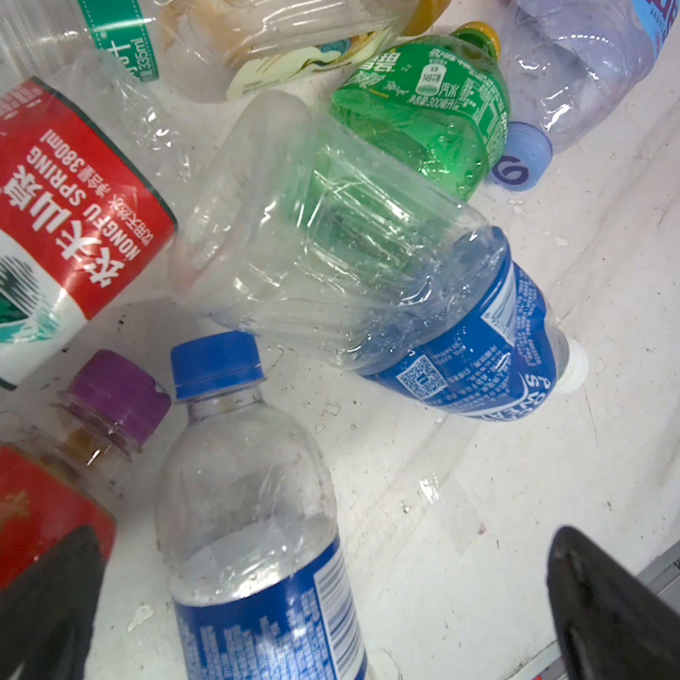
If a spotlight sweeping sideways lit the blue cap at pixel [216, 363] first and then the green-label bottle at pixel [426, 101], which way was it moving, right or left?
right
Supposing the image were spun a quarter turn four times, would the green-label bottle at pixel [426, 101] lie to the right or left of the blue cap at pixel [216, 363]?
right
